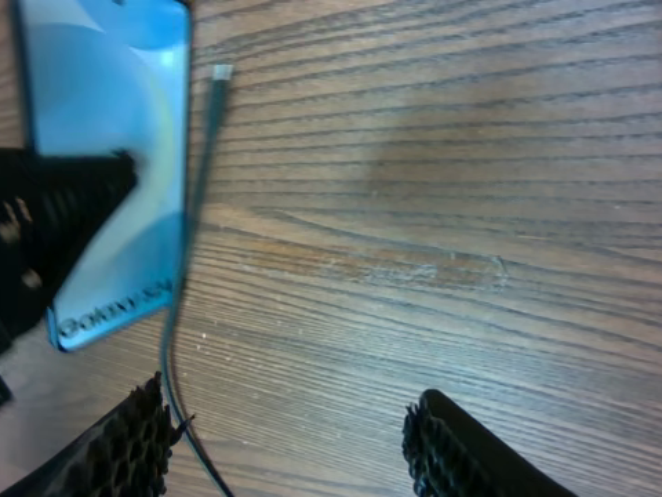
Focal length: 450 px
Depth estimate for the spot at pixel (643, 406), please.
Answer:
~20.1 cm
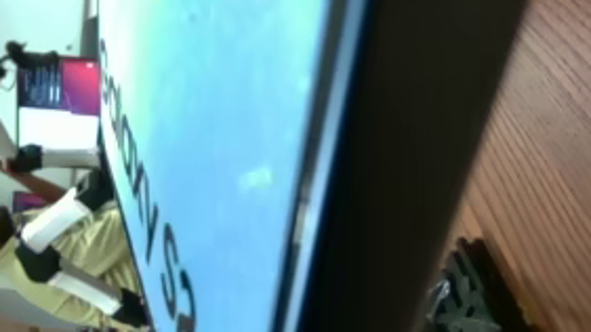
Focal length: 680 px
Depth estimate for the spot at pixel (524, 164), please.
Answer:
~48.8 cm
